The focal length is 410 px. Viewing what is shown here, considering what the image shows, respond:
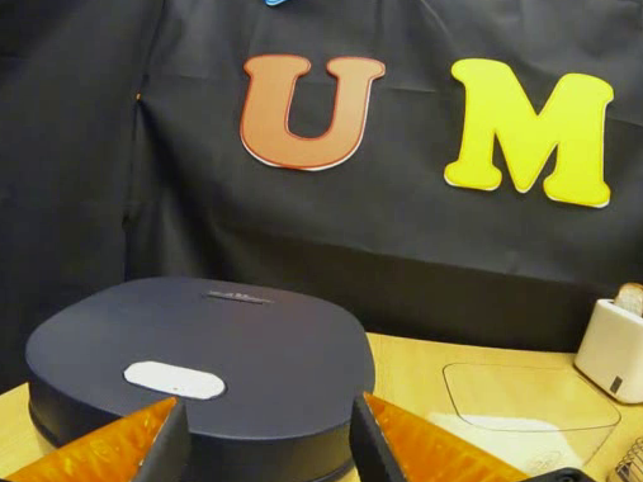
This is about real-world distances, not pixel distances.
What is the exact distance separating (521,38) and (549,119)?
19.7 cm

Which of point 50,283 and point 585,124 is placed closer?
point 585,124

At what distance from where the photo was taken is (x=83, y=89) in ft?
2.373

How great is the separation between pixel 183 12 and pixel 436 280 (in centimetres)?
92.7

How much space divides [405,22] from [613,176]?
0.542 meters

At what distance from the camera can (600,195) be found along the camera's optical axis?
622mm

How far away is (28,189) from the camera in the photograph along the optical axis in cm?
67.8

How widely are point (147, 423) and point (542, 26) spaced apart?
0.911 metres

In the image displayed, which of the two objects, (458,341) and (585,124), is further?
(458,341)

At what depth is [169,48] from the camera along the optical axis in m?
0.814

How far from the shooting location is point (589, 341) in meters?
0.592

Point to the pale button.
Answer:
[173, 378]

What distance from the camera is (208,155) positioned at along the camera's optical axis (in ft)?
2.625

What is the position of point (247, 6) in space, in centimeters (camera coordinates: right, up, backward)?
(-16.1, 64.0, -80.2)

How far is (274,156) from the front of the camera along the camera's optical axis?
78.2cm

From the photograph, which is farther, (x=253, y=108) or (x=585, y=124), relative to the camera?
(x=253, y=108)

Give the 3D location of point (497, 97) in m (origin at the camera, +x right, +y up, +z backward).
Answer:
(0.339, 0.303, -0.662)

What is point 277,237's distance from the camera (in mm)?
790
